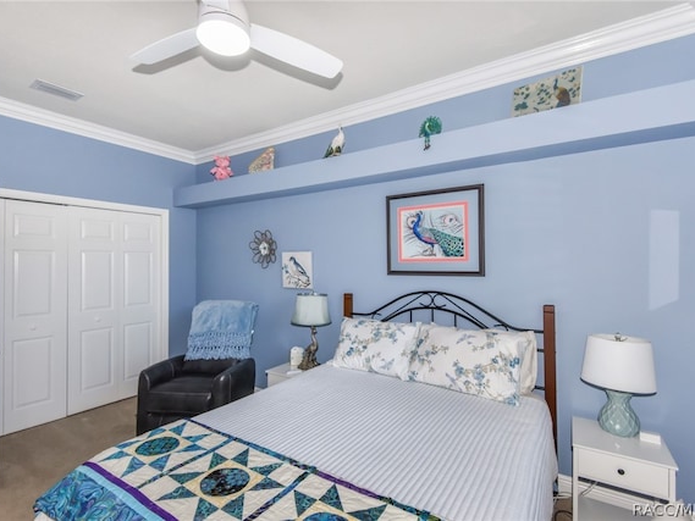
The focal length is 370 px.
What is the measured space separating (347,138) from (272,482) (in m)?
2.67

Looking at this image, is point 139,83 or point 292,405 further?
point 139,83

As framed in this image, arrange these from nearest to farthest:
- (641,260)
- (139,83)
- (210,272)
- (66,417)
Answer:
(641,260) < (139,83) < (66,417) < (210,272)

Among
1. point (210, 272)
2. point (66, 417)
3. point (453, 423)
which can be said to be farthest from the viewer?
point (210, 272)

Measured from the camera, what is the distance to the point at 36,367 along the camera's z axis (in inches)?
124

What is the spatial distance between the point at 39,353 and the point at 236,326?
1714 mm

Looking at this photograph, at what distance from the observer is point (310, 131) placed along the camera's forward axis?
11.2 feet

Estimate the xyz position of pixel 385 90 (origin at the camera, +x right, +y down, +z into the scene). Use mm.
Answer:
(286, -1298, 2817)

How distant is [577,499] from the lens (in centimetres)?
194

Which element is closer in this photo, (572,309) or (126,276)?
(572,309)

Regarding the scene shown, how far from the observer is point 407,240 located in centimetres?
292

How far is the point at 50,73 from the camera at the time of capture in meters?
2.47

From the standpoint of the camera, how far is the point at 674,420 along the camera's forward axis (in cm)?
207

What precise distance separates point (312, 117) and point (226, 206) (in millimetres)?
1514

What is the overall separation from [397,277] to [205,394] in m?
1.71

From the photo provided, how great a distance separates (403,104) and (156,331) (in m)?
3.44

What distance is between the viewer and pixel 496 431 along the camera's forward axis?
5.64 ft

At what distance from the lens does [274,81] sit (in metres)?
2.64

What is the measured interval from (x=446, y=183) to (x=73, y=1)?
2423mm

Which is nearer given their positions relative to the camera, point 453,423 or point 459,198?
point 453,423

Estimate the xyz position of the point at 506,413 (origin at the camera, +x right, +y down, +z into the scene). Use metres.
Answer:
(0.82, 0.79, 1.93)

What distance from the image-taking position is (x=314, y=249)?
11.4ft

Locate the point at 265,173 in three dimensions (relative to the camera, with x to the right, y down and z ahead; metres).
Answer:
(-0.77, -0.81, 3.40)
